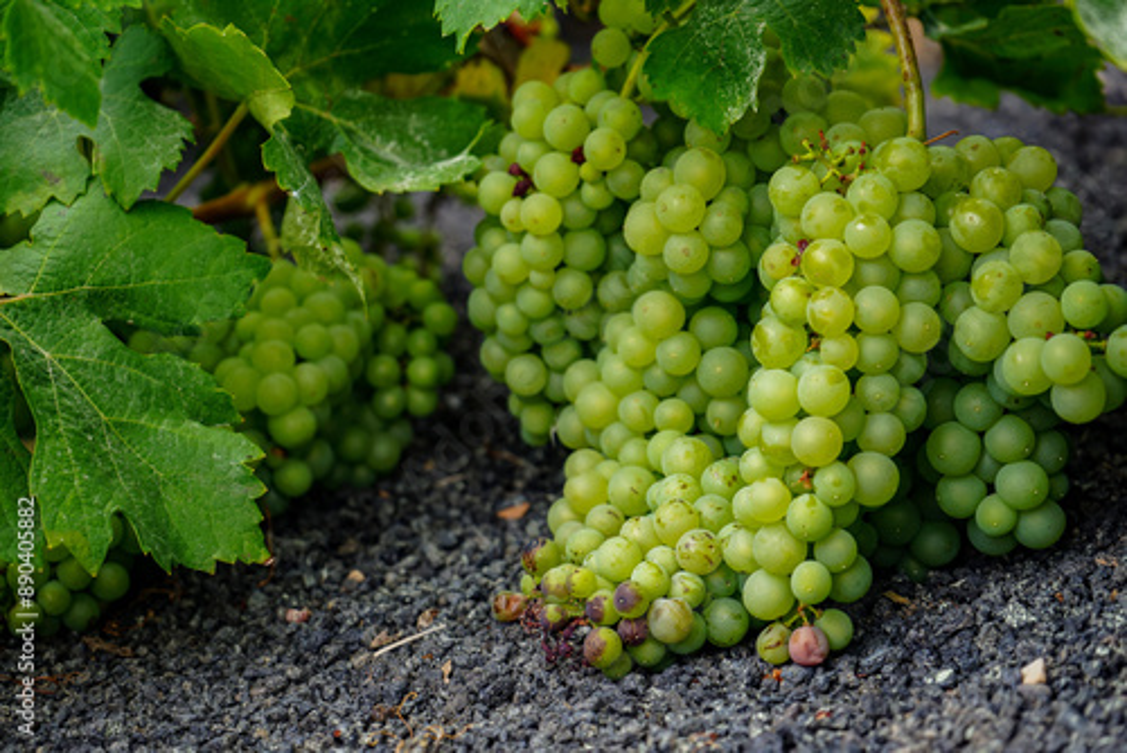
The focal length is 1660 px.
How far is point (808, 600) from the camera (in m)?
0.545
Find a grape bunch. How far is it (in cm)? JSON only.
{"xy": [330, 370], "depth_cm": 66.0}
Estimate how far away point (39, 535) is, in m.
0.585
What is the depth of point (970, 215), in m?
0.547
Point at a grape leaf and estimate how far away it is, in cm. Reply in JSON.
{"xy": [402, 140], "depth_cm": 64.6}
